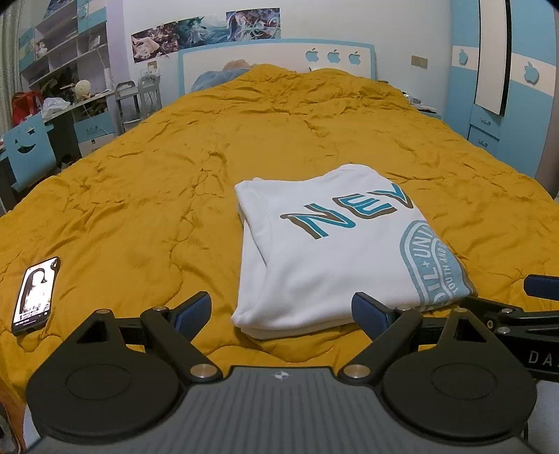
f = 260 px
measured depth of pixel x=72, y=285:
24.3 centimeters
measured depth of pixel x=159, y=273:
26.5 centimeters
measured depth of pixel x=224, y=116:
108.0 centimeters
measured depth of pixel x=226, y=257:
29.1 centimeters
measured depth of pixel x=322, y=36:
162.9 centimeters
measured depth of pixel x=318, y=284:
22.1 centimeters
